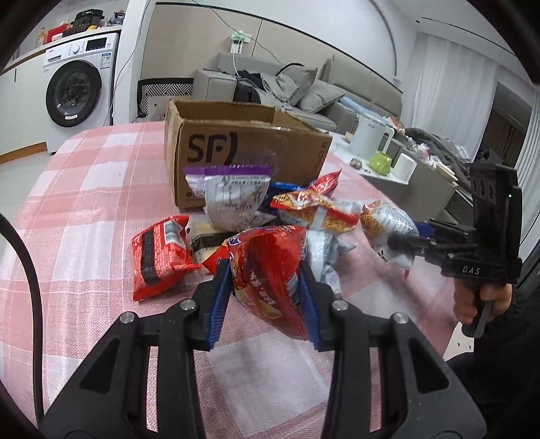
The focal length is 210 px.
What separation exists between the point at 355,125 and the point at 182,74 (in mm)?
2019

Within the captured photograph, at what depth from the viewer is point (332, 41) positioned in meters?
2.017

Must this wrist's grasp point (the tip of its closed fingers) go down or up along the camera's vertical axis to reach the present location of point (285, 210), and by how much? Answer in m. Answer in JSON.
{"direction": "up", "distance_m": 0.036}

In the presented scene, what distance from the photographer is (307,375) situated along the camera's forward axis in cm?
14.4

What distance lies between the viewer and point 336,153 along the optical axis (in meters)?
1.055

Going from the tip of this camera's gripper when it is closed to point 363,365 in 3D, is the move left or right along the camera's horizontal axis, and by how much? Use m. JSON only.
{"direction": "right", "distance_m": 0.028}

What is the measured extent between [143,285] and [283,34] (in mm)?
2731

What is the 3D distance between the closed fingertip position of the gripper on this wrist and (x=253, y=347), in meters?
0.091

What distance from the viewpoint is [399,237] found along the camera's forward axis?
0.622ft

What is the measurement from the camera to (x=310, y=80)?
1.817 metres

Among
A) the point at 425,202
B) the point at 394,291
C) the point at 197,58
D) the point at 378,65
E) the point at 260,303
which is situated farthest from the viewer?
the point at 378,65

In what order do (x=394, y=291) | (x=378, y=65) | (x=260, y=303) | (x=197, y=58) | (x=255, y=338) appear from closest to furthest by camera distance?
(x=260, y=303) → (x=255, y=338) → (x=394, y=291) → (x=197, y=58) → (x=378, y=65)

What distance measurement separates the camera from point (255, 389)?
0.125m

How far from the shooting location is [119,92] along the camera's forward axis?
110.1 centimetres

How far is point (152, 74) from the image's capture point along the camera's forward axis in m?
1.557

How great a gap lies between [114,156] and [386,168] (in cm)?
121.4

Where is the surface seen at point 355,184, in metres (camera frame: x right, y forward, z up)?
(0.216, 0.463, 0.066)

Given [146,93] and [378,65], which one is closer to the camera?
[146,93]

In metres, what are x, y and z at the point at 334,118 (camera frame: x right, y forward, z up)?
(0.777, 2.089, 1.056)

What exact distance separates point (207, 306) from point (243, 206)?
14.1cm

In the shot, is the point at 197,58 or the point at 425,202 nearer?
the point at 425,202

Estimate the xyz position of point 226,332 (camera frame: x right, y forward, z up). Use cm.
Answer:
(-3.5, 16.4, -10.9)

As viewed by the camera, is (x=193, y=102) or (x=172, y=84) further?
(x=172, y=84)

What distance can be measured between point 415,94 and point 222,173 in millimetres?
4760

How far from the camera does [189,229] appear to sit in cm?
23.5

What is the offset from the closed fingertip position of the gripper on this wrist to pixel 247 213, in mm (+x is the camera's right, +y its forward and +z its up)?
(-18, 89, 33)

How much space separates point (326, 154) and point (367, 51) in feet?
11.431
